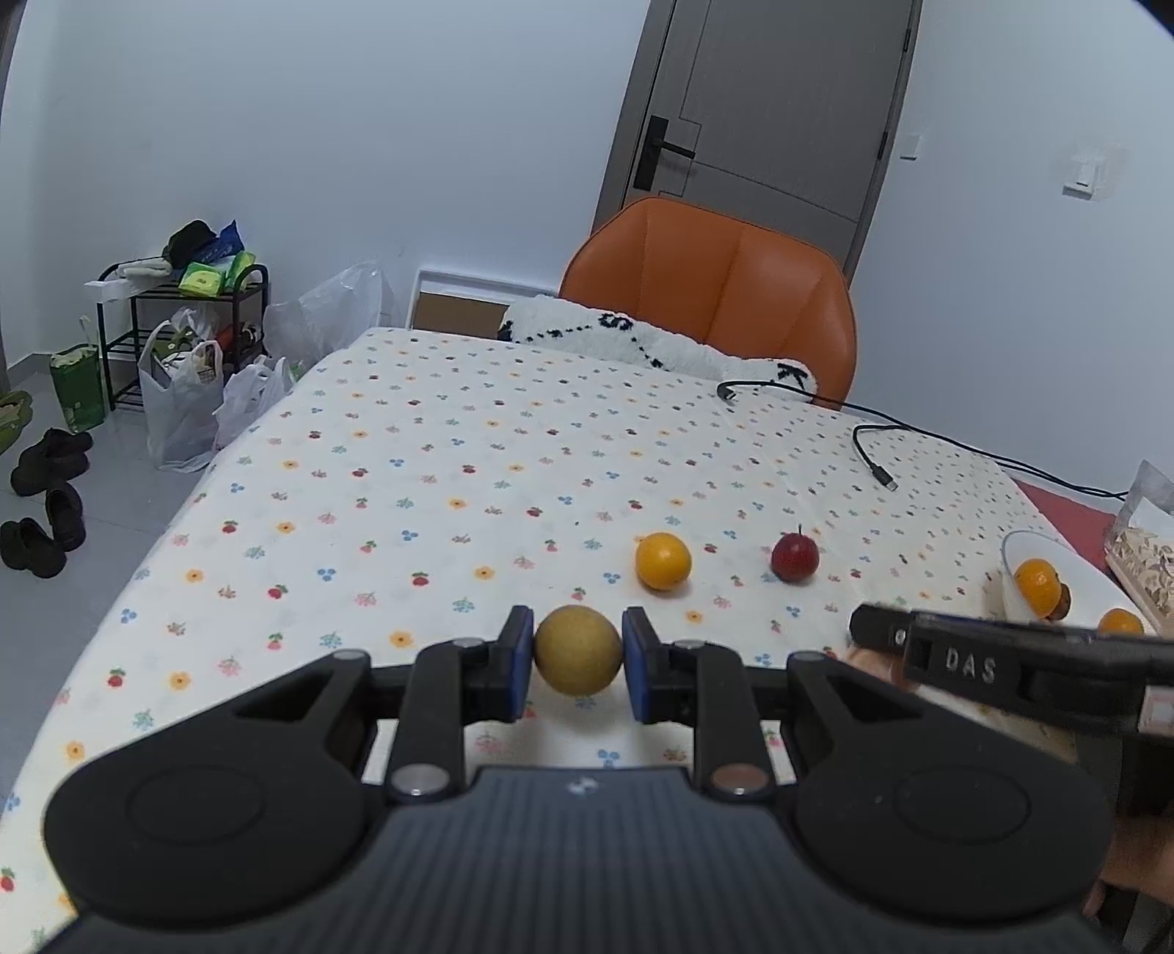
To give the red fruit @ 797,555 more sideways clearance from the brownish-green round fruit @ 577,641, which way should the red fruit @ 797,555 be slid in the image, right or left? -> right
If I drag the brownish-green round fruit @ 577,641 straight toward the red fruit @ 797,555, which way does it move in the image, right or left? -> right
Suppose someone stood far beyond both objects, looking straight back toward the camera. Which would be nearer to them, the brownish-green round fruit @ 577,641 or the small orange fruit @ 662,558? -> the small orange fruit
